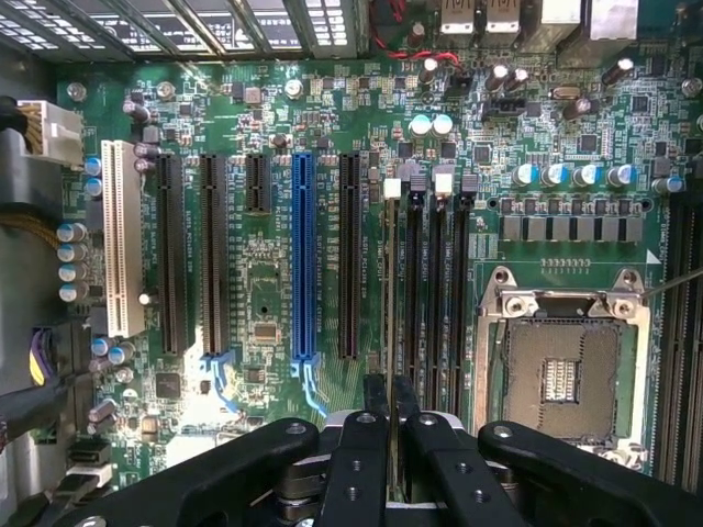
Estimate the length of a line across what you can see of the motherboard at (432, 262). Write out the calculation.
Physical span ≈ 26.3 cm
Opposite edges: (84, 273), (665, 256)
Span in the image = √((665 − 84)² + (273 − 256)²) = 581 px
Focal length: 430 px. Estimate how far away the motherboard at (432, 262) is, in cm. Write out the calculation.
Depth = focal length × physical span / span in the image = 430 × 26.3 / 581 = 19.5 cm
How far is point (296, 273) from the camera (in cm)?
18.9
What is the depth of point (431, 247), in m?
0.189
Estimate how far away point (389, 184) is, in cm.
17.7
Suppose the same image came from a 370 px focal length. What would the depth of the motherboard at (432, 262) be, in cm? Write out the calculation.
Depth = focal length × physical span / span in the image = 370 × 26.3 / 581 = 16.7 cm
